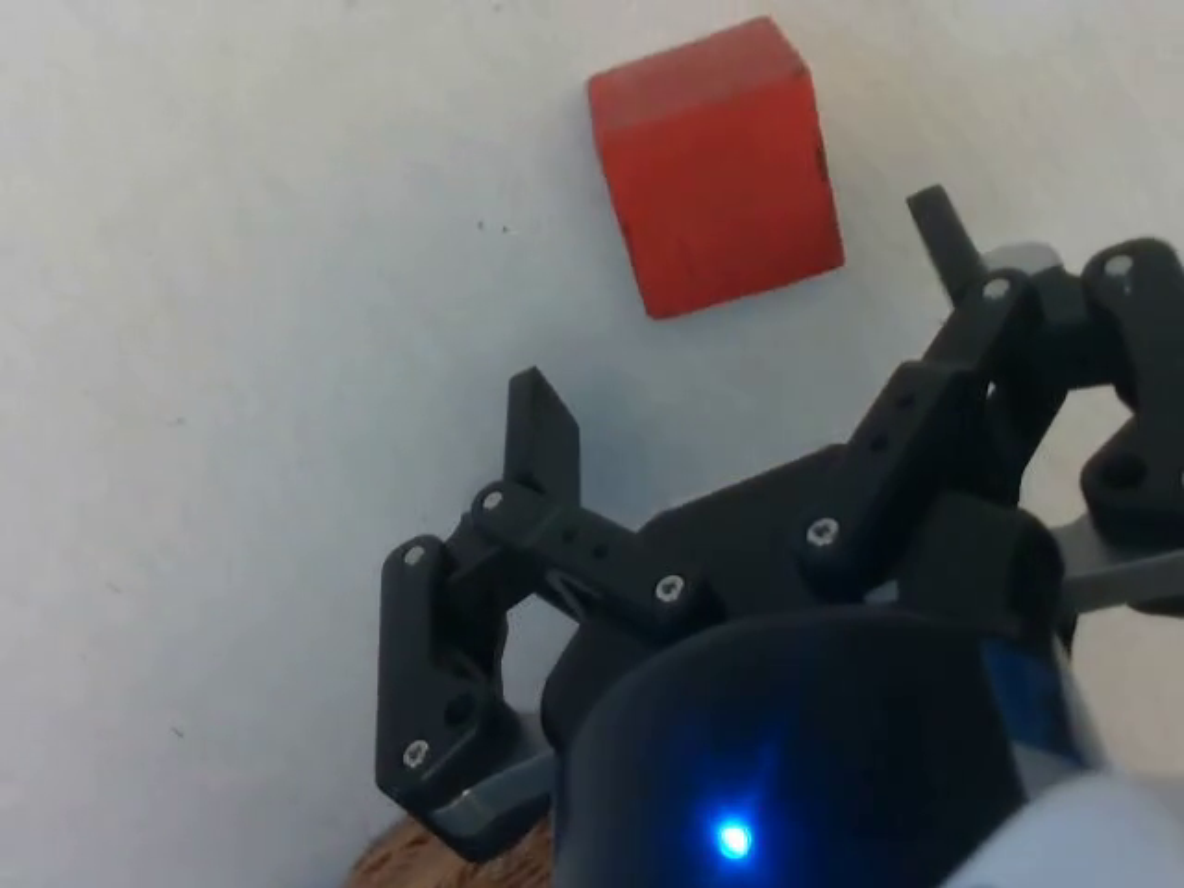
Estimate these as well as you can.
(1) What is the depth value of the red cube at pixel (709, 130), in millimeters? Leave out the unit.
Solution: 245
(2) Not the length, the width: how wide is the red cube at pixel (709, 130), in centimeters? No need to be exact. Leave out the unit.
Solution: 5
